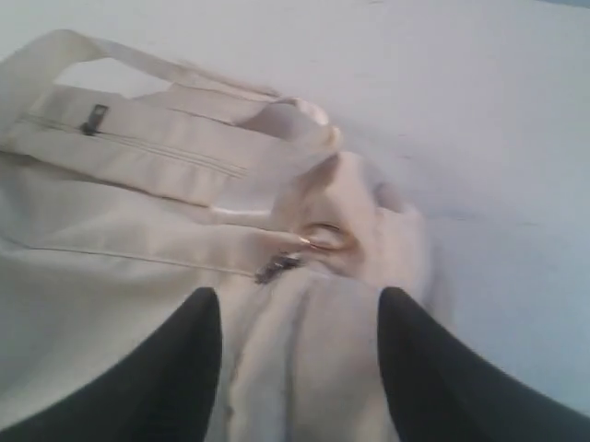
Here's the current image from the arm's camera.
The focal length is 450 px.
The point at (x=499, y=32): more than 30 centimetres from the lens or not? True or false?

true

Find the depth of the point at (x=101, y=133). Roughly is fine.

36 centimetres

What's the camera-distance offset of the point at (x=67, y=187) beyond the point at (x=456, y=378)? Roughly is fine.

26 centimetres

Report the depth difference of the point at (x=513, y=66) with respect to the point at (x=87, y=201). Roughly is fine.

9 centimetres

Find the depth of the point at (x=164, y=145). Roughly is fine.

35 centimetres

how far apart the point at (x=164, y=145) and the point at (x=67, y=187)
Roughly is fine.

8 centimetres

